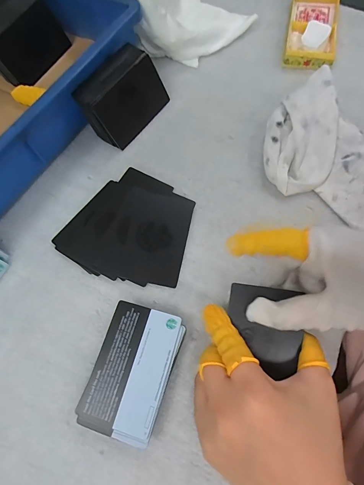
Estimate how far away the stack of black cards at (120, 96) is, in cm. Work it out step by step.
Endpoints: (91, 126), (153, 64)
Actual size ≈ 9.2 cm
Apparent size = sqrt((153 - 91)^2 + (126 - 64)^2) = 88 px
Focal length ≈ 300 px
Depth = focal length * actual size / apparent size = 300 * 9.2 / 88 = 31.4 cm
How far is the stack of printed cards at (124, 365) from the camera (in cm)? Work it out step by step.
Endpoints: (151, 309), (108, 436)
Actual size ≈ 10.3 cm
Apparent size = sqrt((151 - 108)^2 + (436 - 309)^2) = 134 px
Depth = focal length * actual size / apparent size = 300 * 10.3 / 134 = 23.1 cm
